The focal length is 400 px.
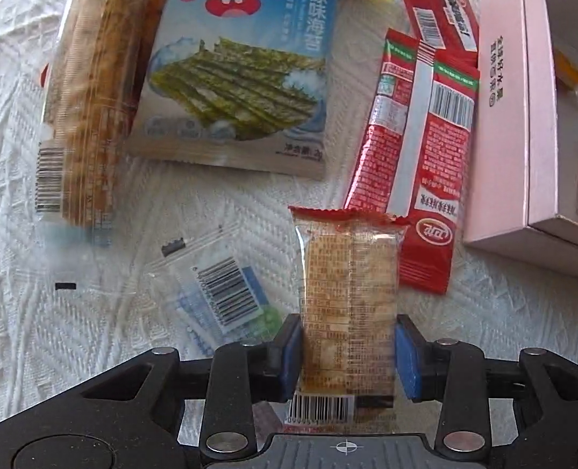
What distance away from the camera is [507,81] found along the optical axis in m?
0.182

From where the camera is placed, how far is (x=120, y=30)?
15.0 cm

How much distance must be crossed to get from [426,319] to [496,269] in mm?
53

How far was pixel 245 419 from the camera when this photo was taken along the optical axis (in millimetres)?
69

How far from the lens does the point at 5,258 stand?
6.40 inches

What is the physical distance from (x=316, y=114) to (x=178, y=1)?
8.6 centimetres

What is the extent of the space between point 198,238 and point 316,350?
0.078m

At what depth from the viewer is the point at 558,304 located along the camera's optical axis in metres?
0.206

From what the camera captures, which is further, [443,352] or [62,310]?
[62,310]

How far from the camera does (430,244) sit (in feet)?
0.624

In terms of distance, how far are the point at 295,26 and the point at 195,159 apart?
0.264ft

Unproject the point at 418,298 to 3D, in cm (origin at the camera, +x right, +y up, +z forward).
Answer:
(6.4, -3.3, 19.2)

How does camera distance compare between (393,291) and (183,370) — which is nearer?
(183,370)

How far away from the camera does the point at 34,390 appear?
15.5cm

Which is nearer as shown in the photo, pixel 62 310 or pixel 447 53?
pixel 62 310

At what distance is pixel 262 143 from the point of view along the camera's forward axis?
179 mm

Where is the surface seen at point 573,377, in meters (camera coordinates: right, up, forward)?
(0.062, -0.033, 0.069)

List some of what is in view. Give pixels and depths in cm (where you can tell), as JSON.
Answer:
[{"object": "clear-wrapped cracker packet", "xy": [349, 282]}, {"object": "long biscuit sleeve", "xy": [97, 73], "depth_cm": 14.6}, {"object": "blue seaweed bag", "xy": [242, 62], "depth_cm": 17.1}, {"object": "open pink box", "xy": [505, 89], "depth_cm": 18.2}, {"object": "clear barcoded packet", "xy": [226, 298]}]
